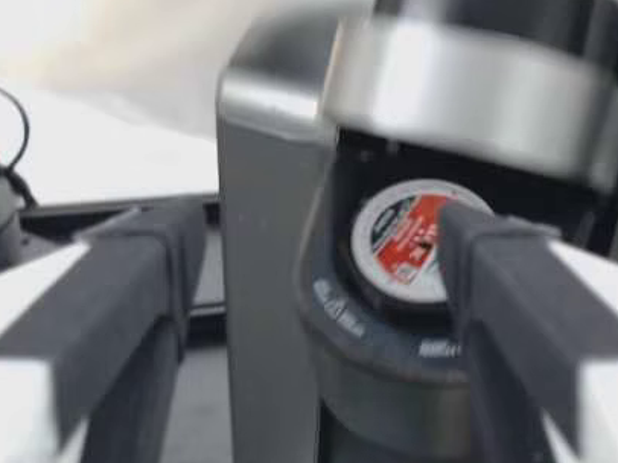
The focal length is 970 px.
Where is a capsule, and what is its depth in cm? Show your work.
Pixel: (411, 232)
Edge pixels: (382, 292), (440, 181)
Size in the image = sqrt((440 - 382)**2 + (292 - 181)**2) = 125 px
Actual size ~ 4.1 cm
Distance = focal length * actual size / size in the image = 970 * 4.1 / 125 = 31.8 cm
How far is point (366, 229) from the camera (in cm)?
31.7
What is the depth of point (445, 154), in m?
0.32
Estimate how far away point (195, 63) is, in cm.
100.7
